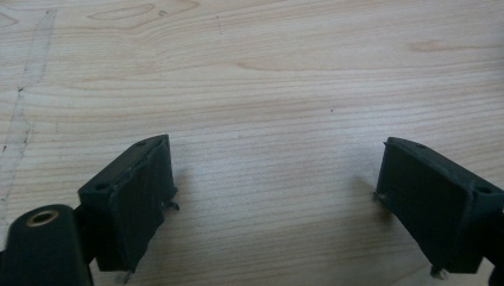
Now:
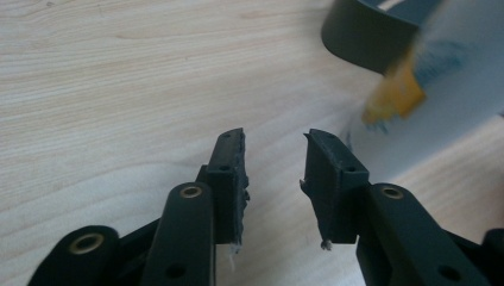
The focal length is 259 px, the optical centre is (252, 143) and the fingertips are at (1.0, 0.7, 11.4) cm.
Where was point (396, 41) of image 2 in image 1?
out of view
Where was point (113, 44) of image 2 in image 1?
[232, 76]
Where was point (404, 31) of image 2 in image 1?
out of view
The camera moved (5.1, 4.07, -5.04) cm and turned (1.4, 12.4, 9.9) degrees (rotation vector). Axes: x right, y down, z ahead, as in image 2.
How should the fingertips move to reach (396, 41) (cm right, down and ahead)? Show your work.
Same point in image 1: out of view, so can't triangulate
Depth ≈ 16.7 cm
Right of the camera = (x - centre x) × depth / focal length = (396 - 252) × 16.7 / 259 = 9.3 cm
Down from the camera = (y - centre y) × depth / focal length = (41 - 143) × 16.7 / 259 = -6.6 cm
Offset = (right, down, depth) - fingertips = (9.3, -6.6, 16.7) - (1.0, 0.7, 11.4) = (8.3, -7.3, 5.3) cm
Would the fingertips close on that exact spot? no
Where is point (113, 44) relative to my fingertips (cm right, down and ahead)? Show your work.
Same point in image 1: (232, 76)
Lens distortion: small
With the camera's turn undone = (232, 76) rotated by (-1.4, -12.4, -9.9) degrees = (163, 89)
Parallax in x = 163 - 113 = 50 px
Pixels from centre = 163 - 252 = -89 px
Depth = (focal length × move right - pixels from centre × move ahead) / parallax = (259 × 5.1 - (-89) × (-5.04)) / 50 = (1320.9 - 448.56) / 50 = 872.34 / 50 = 17.4 cm
Right of the camera = (x - centre x) × depth / focal length = (113 - 252) × 17.4 / 259 = -9.3 cm
Down from the camera = (y - centre y) × depth / focal length = (44 - 143) × 17.4 / 259 = -6.7 cm
Offset = (right, down, depth) - fingertips = (-9.3, -6.7, 17.4) - (1.0, 0.7, 11.4) = (-10.3, -7.4, 6.0) cm
Would the fingertips close on that exact spot? no
